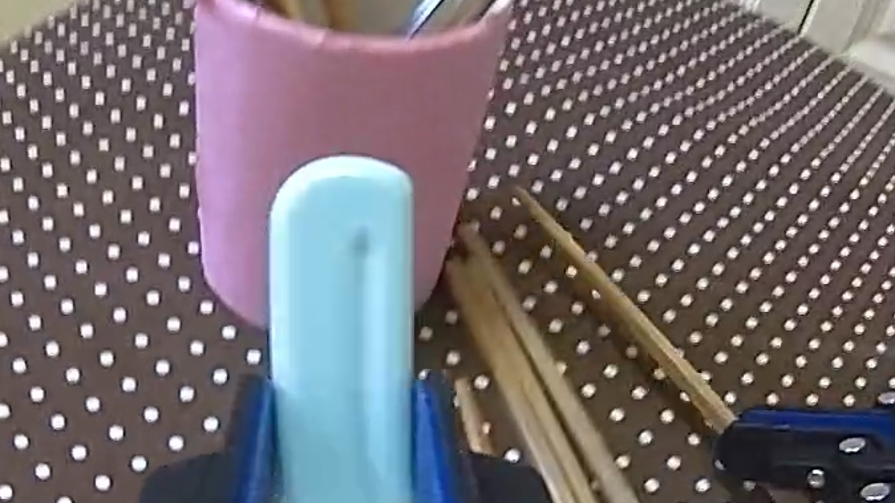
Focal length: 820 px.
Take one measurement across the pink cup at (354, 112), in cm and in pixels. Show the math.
Real size ≈ 7.3 cm
Edges: (195, 114), (484, 111)
Apparent size = √((484 - 195)² + (114 - 111)²) = 289 px
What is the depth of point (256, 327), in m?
0.245
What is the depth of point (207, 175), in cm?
22.5
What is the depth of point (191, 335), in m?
0.241
